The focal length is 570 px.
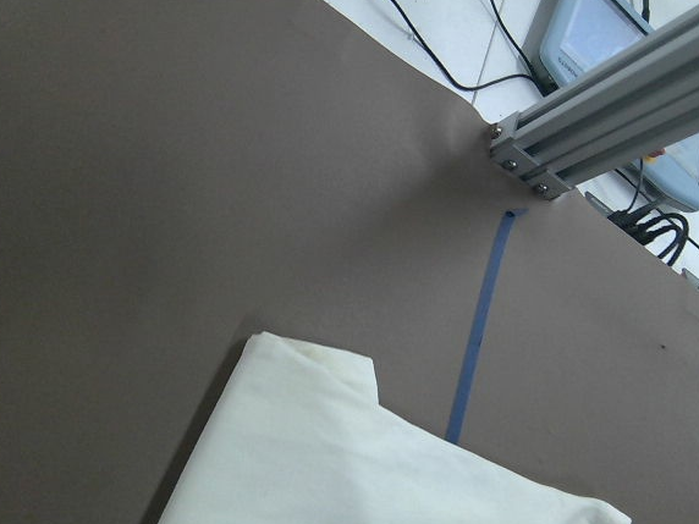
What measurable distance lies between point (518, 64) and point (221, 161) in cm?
45.7

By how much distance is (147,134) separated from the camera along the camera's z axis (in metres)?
0.29

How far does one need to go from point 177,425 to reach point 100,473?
0.04 m

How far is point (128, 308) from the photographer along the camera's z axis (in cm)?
26.2

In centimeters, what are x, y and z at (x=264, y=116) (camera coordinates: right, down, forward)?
(-4.9, -8.4, 32.7)

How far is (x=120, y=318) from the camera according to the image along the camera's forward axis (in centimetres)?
25.9

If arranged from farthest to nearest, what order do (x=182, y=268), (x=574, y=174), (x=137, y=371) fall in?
(x=574, y=174), (x=182, y=268), (x=137, y=371)

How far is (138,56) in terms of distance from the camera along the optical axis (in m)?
0.30

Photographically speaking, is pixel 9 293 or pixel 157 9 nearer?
pixel 9 293

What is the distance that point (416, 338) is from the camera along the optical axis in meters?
0.34

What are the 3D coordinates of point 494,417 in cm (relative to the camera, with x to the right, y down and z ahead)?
(9.0, 9.7, 35.8)

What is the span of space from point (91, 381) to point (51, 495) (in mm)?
47

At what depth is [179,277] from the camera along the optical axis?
278 mm

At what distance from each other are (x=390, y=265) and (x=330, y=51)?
14.4 cm

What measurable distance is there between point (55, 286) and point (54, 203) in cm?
3.9

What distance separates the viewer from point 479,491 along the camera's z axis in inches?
13.27

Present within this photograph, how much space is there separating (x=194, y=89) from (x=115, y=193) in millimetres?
77

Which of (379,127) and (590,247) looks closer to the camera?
(379,127)

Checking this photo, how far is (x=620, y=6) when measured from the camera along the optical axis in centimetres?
73.4

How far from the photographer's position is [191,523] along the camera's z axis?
250 mm

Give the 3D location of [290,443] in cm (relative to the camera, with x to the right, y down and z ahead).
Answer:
(-3.0, 9.1, 28.4)

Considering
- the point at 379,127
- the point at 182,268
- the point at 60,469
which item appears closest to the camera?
the point at 60,469
